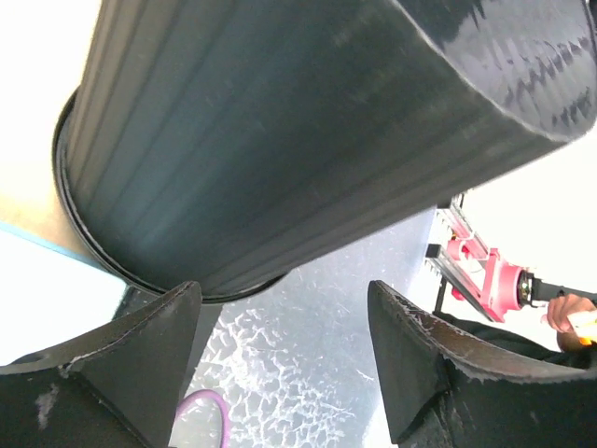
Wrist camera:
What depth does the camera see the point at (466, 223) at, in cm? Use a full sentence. From where the picture was taken, the point at (466, 223) is about 82.9 cm away.
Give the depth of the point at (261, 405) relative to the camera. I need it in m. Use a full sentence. Seen from the camera, the point at (261, 405) lies at a depth of 0.431 m.
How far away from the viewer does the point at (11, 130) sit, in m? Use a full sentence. In camera coordinates, the point at (11, 130) has a depth of 0.263 m.
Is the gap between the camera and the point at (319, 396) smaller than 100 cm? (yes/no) Yes.
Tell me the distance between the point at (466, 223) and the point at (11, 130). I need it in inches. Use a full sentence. distance from the point at (466, 223) to the point at (11, 130) is roughly 32.3 in
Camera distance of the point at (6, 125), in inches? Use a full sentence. In this image, the depth of the point at (6, 125) is roughly 10.3 in.
